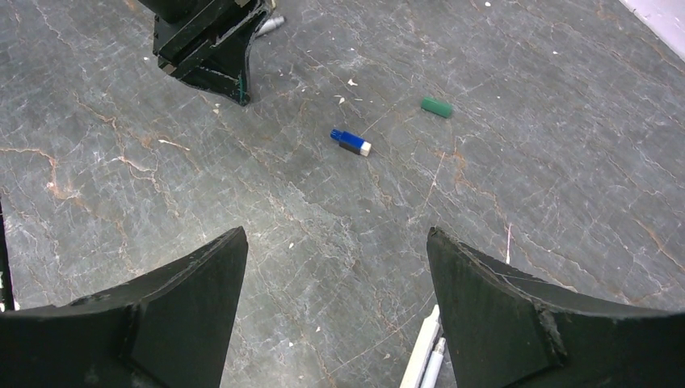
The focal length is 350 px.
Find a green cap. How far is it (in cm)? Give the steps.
Position in the image: (436, 107)
Edge pixels: (422, 102), (452, 113)
Span in the image = sqrt((452 - 422)**2 + (113 - 102)**2) = 32 px
Physical span ~ 3.2 cm
Depth = focal length * physical span / span in the image = 350 * 3.2 / 32 = 35.0 cm
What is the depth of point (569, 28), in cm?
40.2
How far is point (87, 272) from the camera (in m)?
0.293
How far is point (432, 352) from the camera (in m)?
0.268
